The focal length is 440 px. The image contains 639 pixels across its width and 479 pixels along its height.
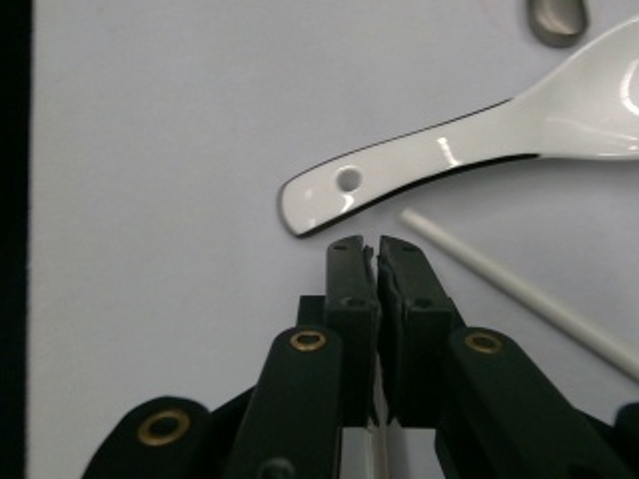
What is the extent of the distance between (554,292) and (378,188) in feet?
0.171

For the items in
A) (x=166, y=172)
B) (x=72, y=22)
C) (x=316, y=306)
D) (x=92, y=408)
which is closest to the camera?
(x=316, y=306)

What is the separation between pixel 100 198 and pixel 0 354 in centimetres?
4.7

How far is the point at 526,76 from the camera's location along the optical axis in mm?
131

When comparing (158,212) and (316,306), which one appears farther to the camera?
(158,212)

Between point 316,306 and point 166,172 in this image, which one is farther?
point 166,172

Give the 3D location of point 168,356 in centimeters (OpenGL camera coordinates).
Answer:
(-3.7, -2.9, -10.8)

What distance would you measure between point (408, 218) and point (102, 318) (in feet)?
0.275

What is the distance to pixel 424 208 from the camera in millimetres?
118

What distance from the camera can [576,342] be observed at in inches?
4.12

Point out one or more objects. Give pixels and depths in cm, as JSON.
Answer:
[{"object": "white ceramic spoon", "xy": [604, 110], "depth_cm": 11.6}, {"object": "thin white chopstick", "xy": [548, 304], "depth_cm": 10.7}]

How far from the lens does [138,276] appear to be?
0.115 meters

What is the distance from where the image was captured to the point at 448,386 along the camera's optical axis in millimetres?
68

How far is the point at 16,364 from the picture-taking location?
0.363 feet

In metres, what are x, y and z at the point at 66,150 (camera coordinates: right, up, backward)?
(-0.075, 0.026, -0.129)

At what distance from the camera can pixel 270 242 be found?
0.383 feet

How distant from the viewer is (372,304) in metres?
0.074

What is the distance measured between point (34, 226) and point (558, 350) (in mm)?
142
